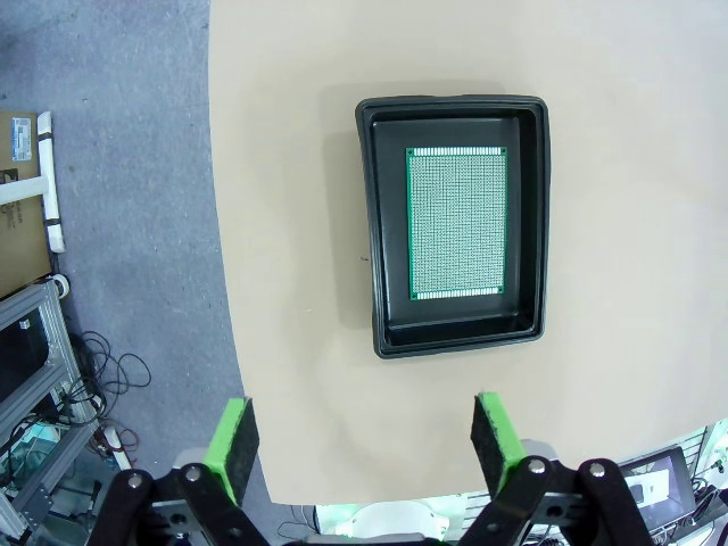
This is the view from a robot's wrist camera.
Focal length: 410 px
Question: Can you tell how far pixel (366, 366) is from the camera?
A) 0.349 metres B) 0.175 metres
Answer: A

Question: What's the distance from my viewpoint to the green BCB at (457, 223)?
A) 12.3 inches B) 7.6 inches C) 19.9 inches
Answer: A

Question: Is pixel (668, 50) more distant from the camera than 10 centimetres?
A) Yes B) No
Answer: A

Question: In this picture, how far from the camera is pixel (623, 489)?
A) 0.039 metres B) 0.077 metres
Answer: B

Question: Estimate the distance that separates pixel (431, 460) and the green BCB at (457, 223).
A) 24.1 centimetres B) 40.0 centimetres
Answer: A

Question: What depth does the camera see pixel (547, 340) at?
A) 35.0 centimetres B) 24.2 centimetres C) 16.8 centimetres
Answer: A

